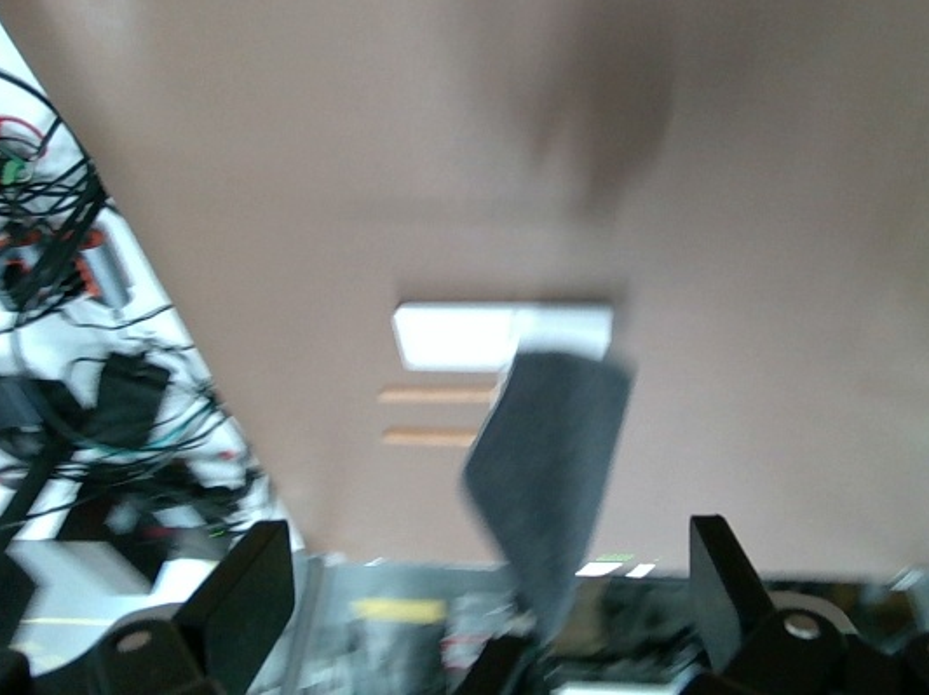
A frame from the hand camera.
the dark grey towel at <539, 464> left/right of gripper ... Right
forward distance from the jaw tips along the approach axis to the dark grey towel at <539, 464> ... 8.3 inches
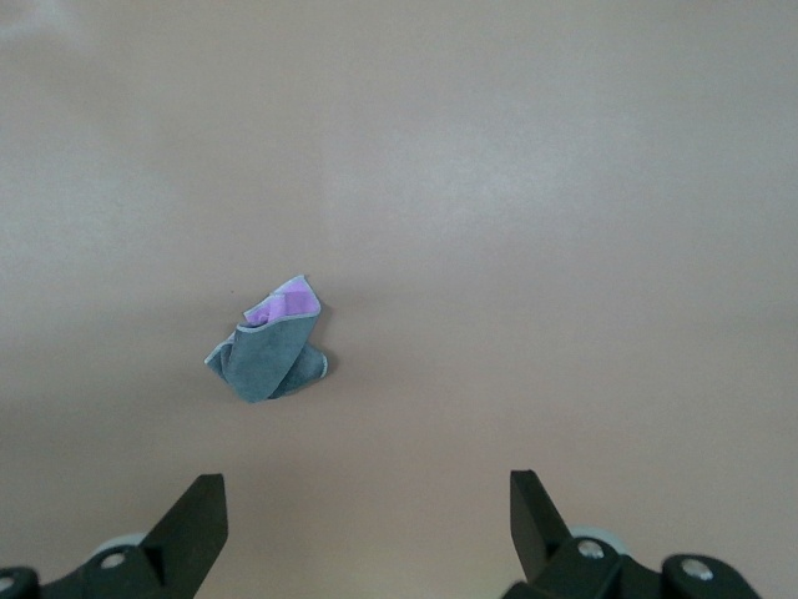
the dark grey towel at <267, 361> left/right of gripper ... Left
forward distance from the jaw tips along the approach axis to the dark grey towel at <267, 361> ... 16.1 inches
